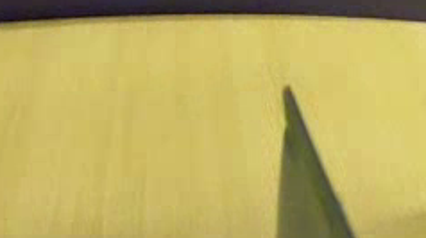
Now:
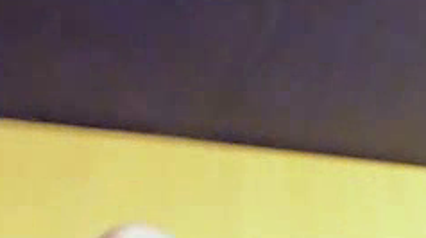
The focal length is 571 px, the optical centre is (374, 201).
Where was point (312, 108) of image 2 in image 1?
out of view
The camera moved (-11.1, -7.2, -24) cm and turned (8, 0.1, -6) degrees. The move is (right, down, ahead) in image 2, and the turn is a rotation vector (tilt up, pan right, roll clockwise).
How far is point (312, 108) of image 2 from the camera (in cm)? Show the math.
In image 1: out of view, so can't triangulate
Depth by eye ≈ 65.4 cm
